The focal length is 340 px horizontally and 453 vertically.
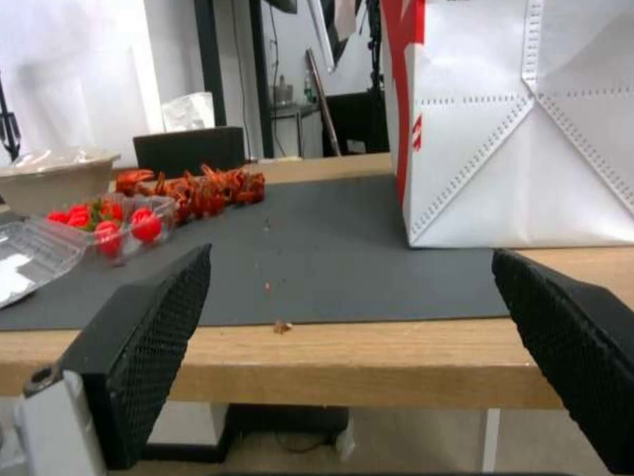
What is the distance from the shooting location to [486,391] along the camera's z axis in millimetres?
162

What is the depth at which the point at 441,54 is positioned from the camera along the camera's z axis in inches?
10.30

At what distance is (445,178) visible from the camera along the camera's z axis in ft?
0.917

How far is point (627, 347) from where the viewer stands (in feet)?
0.228

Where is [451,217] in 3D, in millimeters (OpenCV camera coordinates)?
(115, -13, 284)

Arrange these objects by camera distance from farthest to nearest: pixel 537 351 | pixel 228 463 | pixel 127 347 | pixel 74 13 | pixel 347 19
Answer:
pixel 228 463
pixel 74 13
pixel 347 19
pixel 537 351
pixel 127 347

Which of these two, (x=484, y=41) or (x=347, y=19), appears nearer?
(x=484, y=41)

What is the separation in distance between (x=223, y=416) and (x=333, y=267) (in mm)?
1103

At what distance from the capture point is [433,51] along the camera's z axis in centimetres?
26.2

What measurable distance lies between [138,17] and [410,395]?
2.975 feet

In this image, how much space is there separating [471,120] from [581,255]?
0.397 ft

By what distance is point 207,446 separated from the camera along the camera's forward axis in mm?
1175

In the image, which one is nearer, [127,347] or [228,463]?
[127,347]

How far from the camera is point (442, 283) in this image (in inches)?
9.45

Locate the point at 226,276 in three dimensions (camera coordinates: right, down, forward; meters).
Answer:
(-0.078, 0.026, 0.293)

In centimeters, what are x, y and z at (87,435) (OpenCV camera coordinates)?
(-4.4, 2.8, 6.5)

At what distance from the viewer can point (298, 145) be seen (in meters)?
1.925

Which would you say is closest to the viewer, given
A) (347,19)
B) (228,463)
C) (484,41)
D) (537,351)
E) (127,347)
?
(127,347)

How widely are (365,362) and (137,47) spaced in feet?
2.886

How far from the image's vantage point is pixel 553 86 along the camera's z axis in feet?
0.818

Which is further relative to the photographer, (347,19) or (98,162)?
(98,162)

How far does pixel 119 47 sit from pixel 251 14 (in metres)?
0.647

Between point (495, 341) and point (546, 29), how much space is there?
0.185m
